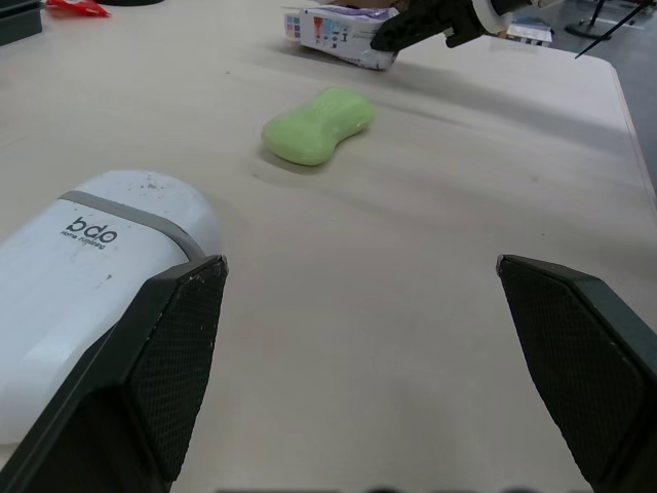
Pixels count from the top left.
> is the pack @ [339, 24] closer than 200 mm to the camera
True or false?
False
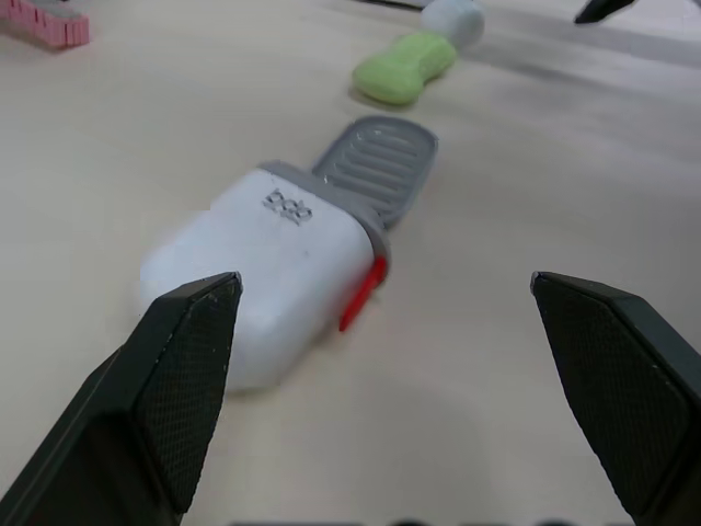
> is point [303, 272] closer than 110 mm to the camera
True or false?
False
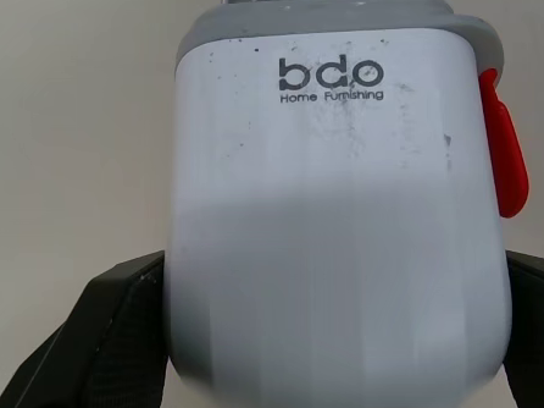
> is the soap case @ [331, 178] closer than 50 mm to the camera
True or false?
False
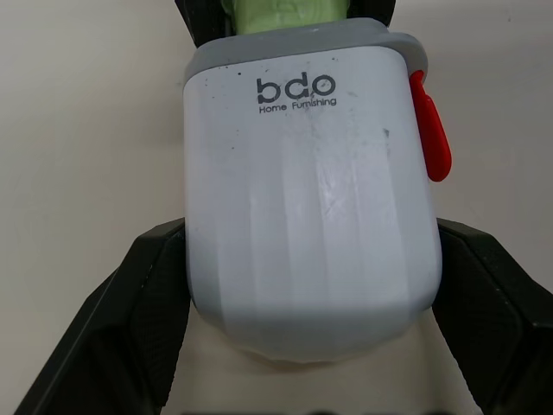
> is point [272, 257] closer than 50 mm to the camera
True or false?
False
